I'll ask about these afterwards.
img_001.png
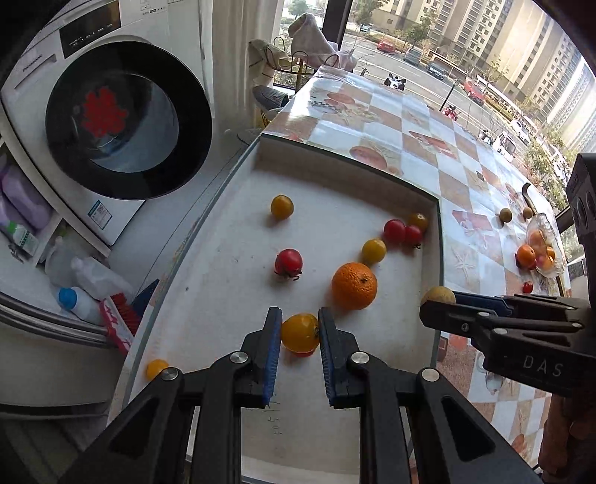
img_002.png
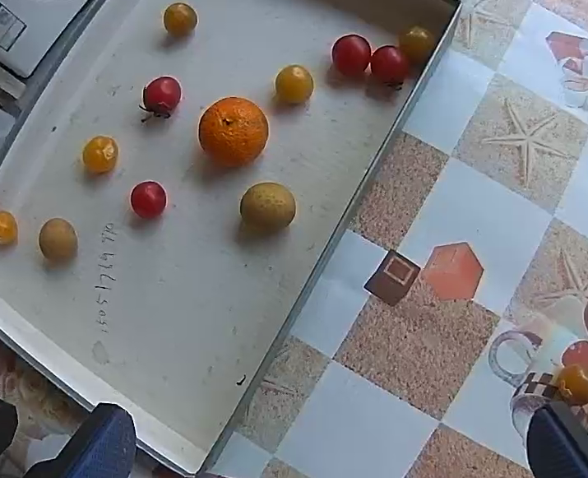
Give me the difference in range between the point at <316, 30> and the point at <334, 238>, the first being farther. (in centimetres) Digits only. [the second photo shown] 5.1
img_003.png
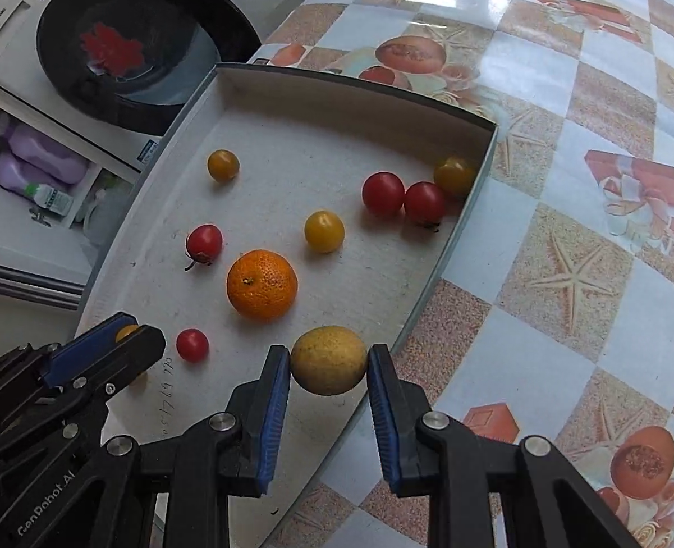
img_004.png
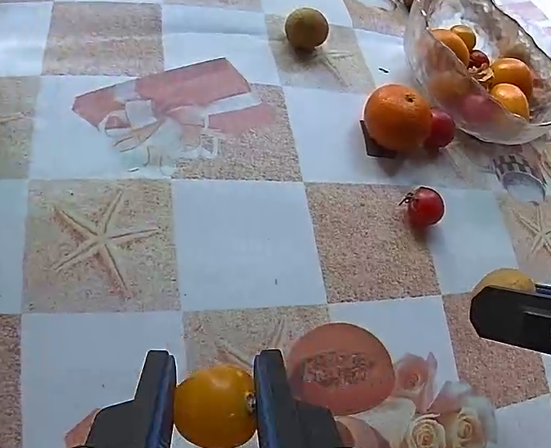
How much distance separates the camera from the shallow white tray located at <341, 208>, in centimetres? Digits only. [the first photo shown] 22.9
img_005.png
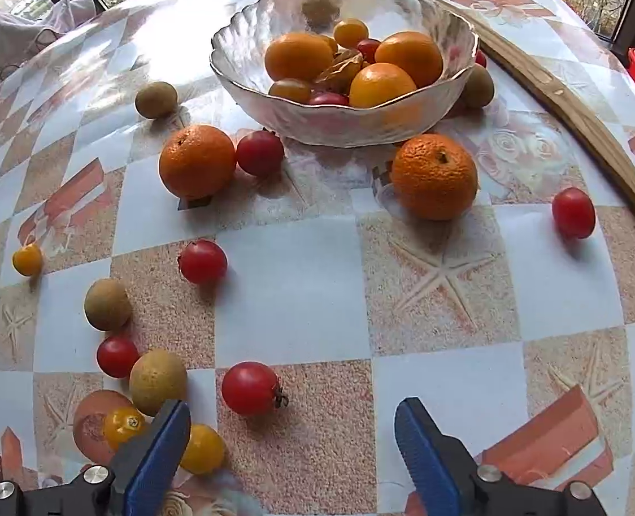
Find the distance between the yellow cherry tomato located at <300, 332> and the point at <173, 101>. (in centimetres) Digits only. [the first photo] 49.3
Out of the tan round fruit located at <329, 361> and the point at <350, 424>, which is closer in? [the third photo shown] tan round fruit located at <329, 361>
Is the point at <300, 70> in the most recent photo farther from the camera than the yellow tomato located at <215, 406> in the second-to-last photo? Yes.
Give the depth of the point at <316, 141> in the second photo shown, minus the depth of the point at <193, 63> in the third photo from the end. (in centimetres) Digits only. -36.0
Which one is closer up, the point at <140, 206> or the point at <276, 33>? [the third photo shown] point at <140, 206>
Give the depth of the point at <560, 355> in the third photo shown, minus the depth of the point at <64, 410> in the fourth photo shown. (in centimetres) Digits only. -2.6
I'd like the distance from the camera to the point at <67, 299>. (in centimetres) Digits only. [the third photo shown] 44.8
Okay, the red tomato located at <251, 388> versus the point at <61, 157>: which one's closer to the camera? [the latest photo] red tomato located at <251, 388>
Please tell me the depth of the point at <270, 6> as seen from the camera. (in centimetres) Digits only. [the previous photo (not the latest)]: 31.0
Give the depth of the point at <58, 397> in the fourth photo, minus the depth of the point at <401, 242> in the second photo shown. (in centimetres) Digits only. -9.5
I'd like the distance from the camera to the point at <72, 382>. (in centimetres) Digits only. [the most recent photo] 14.6
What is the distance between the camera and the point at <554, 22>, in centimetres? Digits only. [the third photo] 17.5
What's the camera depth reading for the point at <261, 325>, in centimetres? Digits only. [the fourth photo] 20.9
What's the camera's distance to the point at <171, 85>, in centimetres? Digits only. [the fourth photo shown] 25.3
